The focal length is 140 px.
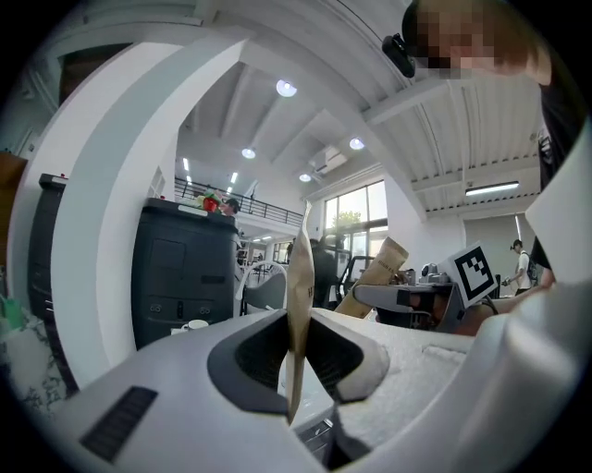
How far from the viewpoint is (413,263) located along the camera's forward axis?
3.518 meters

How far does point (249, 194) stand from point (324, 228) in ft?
13.467

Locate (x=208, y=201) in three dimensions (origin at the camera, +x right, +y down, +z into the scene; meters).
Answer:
(-0.420, -0.174, 0.608)

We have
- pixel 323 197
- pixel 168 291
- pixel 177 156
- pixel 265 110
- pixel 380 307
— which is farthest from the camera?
pixel 323 197

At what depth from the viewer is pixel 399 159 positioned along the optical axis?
1738mm

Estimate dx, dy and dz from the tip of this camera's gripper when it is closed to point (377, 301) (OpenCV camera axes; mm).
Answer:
(101, 31, 47)

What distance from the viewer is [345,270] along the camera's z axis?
1.456 m

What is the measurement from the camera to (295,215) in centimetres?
740.3

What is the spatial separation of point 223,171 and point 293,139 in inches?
131.21

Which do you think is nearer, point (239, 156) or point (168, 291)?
point (168, 291)

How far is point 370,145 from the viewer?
4.953 ft

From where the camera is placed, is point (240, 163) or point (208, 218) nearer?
point (208, 218)

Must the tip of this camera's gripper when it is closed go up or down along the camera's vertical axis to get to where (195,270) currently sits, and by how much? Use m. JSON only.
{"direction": "down", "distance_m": 0.102}

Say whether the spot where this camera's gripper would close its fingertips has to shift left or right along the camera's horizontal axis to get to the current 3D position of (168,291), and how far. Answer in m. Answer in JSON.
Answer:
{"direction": "left", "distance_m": 0.572}

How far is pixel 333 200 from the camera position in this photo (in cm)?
686.4

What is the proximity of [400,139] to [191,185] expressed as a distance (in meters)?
6.900

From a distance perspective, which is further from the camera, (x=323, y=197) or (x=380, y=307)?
(x=323, y=197)

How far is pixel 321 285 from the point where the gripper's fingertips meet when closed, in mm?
1293

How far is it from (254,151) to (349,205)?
486.3 centimetres

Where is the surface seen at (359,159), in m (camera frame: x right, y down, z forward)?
(2.626, -3.184, 4.945)

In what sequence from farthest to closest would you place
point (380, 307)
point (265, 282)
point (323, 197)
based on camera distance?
point (323, 197) → point (265, 282) → point (380, 307)

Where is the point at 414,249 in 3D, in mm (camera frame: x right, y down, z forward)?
(3727, 390, 3540)

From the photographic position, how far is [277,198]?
6821 mm

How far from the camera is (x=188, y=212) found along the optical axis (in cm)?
51.9

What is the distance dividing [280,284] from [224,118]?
6218mm

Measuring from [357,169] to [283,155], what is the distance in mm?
3268

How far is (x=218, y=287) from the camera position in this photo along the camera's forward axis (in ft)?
2.086
